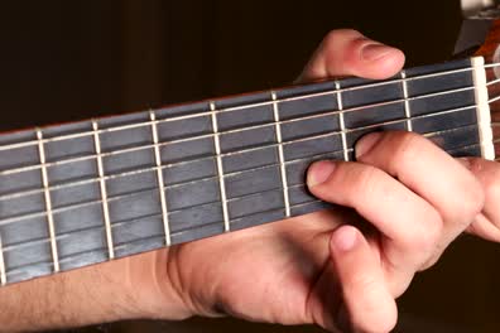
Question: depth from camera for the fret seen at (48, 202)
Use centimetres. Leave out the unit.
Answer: 59.2

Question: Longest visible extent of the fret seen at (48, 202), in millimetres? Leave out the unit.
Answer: 58

